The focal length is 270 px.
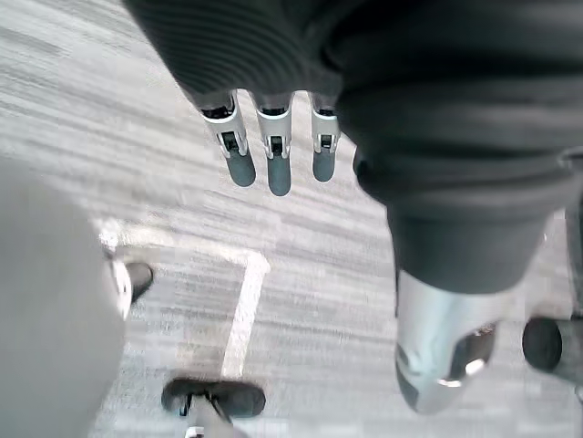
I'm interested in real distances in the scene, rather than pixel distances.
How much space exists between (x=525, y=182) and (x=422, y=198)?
0.053ft

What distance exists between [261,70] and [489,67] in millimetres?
46

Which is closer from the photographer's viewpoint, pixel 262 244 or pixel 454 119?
pixel 454 119

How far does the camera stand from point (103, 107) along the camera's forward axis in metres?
0.503

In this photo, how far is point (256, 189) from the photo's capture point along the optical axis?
572mm

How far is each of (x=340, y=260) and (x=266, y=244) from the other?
6.85 inches

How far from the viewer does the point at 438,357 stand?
0.262 ft

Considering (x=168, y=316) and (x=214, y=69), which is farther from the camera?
(x=168, y=316)

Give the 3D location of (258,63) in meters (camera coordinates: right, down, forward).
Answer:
(-0.009, -0.037, 0.062)

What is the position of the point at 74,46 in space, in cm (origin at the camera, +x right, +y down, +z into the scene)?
(-41.6, -33.4, 50.2)

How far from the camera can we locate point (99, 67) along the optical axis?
1.676 feet

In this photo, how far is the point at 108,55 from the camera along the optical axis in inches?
20.46

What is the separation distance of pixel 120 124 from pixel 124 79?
0.092 m

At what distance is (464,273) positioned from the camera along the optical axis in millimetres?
63

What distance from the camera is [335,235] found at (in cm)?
62.3

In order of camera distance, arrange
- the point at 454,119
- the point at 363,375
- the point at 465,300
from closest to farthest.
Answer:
the point at 454,119 → the point at 465,300 → the point at 363,375

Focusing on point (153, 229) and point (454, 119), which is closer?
point (454, 119)

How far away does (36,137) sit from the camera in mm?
460

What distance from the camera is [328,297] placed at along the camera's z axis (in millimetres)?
596

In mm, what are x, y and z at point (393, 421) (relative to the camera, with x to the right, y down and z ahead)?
(210, 431, 613)

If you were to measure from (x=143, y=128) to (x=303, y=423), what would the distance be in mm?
650

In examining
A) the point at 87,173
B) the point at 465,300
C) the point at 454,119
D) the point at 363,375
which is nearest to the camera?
the point at 454,119

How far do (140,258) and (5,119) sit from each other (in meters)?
0.316
